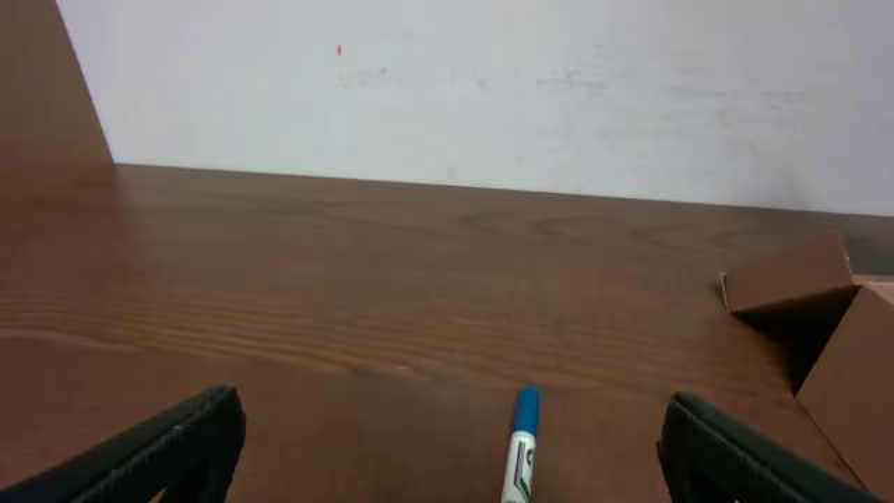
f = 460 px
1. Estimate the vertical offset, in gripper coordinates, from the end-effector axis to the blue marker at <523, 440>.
14.6 centimetres down
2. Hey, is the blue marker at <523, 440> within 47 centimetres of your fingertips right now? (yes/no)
yes
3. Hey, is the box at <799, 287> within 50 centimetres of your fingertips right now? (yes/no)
yes
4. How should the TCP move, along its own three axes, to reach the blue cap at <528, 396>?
5.3 centimetres right; 15.0 centimetres down; 16.2 centimetres forward
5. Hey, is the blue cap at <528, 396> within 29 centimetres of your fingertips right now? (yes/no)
yes
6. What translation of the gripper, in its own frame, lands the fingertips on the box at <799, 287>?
24.8 centimetres right; 9.0 centimetres down; 20.6 centimetres forward
